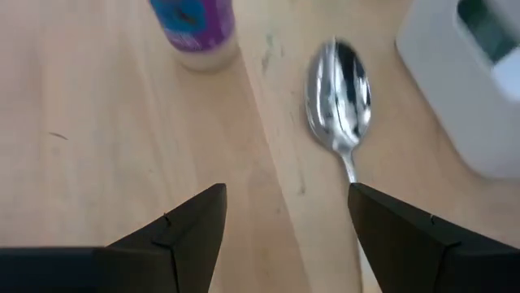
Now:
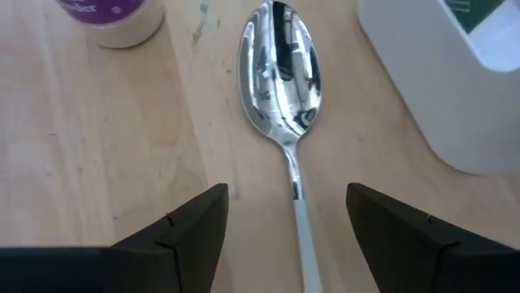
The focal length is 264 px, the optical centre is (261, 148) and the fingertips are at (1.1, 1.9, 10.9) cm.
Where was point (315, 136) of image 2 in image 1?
[366, 147]
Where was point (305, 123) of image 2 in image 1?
[360, 136]
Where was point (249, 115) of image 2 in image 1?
[314, 129]
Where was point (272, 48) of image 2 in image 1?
[336, 79]
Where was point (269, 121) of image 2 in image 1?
[332, 135]
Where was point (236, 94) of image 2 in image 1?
[301, 111]
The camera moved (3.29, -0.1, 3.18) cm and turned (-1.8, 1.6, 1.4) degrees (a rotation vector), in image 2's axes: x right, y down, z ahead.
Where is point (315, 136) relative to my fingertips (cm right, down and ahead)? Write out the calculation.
Same point in image 1: (366, 147)
Lens distortion: small
Corrected for the turn = (366, 147) rotated by (1.8, -1.6, -1.4) degrees = (357, 136)
Disparity in x = 357 - 315 = 42 px
Pixels from centre = 357 - 261 = 96 px
Depth = (focal length * move right - pixels from centre * move ahead) / disparity = (264 * 3.29 - 96 * 3.18) / 42 = (868.56 - 305.28) / 42 = 563.28 / 42 = 13.4 cm
Right of the camera = (x - centre x) * depth / focal length = (315 - 261) * 13.4 / 264 = 2.7 cm
Down from the camera = (y - centre y) * depth / focal length = (136 - 148) * 13.4 / 264 = -0.6 cm
From the fingertips = (right, down, depth) - fingertips = (2.7, -0.6, 13.4) - (1.1, 1.9, 10.9) = (1.6, -2.5, 2.5) cm
Between the fingers? no
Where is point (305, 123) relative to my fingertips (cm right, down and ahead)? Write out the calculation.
Same point in image 1: (360, 136)
Lens distortion: small
Corrected for the turn = (360, 136) rotated by (1.8, -1.6, -1.4) degrees = (351, 126)
Disparity in x = 351 - 305 = 46 px
Pixels from centre = 351 - 261 = 90 px
Depth = (focal length * move right - pixels from centre * move ahead) / disparity = (264 * 3.29 - 90 * 3.18) / 46 = (868.56 - 286.2) / 46 = 582.36 / 46 = 12.7 cm
Right of the camera = (x - centre x) * depth / focal length = (305 - 261) * 12.7 / 264 = 2.1 cm
Down from the camera = (y - centre y) * depth / focal length = (123 - 148) * 12.7 / 264 = -1.2 cm
From the fingertips = (right, down, depth) - fingertips = (2.1, -1.2, 12.7) - (1.1, 1.9, 10.9) = (1.0, -3.1, 1.8) cm
Between the fingers? no
